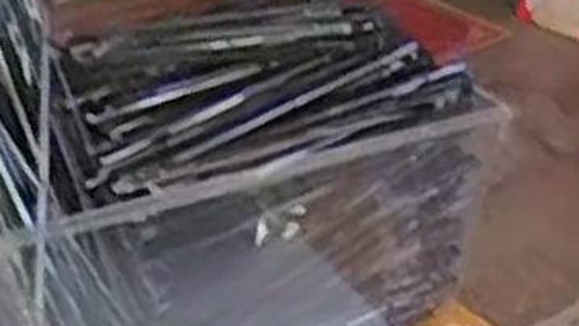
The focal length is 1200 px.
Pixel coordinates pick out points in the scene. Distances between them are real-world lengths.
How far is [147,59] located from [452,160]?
0.575 ft

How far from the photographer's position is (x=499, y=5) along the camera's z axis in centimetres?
276.3

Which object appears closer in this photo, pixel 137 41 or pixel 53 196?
pixel 53 196

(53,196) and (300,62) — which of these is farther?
(300,62)

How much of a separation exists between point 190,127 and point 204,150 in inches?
0.56

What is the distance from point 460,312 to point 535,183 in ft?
3.978

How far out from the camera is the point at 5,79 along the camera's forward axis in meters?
0.586

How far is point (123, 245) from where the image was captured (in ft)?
1.976

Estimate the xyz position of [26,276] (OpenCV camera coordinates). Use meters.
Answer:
(-0.122, 0.053, 0.569)

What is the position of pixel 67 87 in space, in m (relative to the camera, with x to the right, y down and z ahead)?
(-0.111, -0.038, 0.616)

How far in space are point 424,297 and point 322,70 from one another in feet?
0.498

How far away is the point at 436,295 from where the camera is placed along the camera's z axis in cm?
70.2

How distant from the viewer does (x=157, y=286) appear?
1.980 feet

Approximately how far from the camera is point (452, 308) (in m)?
0.709

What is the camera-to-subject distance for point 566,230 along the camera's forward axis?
1.877m

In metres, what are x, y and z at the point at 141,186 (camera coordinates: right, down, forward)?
(-0.071, 0.012, 0.585)

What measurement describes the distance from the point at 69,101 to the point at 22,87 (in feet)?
0.102

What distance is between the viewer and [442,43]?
7.884 feet

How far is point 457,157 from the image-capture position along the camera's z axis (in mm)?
663

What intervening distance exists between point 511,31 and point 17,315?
6.288 feet
